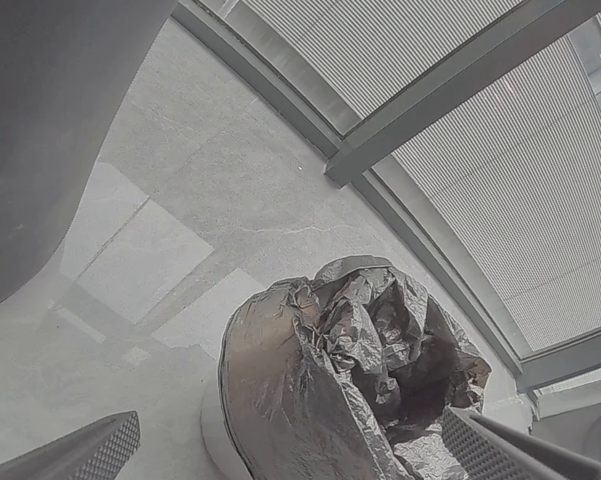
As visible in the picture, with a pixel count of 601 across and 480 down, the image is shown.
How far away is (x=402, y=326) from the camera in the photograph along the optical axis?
0.937 feet

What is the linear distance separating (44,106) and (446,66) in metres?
0.810

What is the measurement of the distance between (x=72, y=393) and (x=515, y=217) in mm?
1202

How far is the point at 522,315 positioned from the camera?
4.018 ft

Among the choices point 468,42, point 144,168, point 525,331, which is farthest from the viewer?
point 525,331

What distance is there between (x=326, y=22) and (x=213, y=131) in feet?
1.466

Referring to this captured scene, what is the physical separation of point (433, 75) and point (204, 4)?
631mm

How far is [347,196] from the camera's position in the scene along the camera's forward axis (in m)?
0.861

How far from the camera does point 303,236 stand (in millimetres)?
637

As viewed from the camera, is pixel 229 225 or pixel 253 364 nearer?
pixel 253 364

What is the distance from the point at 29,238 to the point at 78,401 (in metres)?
0.174

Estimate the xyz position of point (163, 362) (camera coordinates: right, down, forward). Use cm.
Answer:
(-15.9, 14.2, 33.6)

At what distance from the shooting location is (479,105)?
77.2 centimetres

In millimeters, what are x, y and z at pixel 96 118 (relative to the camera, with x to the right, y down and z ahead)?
(-121, -74, 164)

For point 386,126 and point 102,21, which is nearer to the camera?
point 102,21

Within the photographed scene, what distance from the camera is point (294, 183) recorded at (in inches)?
27.94

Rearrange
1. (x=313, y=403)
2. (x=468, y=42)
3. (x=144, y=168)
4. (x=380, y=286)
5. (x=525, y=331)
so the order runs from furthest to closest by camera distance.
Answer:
(x=525, y=331) → (x=468, y=42) → (x=144, y=168) → (x=380, y=286) → (x=313, y=403)

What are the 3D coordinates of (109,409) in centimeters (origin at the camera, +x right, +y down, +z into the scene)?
(-19.6, 17.4, 26.9)

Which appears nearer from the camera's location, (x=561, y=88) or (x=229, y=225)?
(x=229, y=225)

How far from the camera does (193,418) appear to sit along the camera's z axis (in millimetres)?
326

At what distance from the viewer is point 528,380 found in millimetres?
1308

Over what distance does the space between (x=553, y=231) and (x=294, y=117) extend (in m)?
0.949

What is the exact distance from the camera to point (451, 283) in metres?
1.041
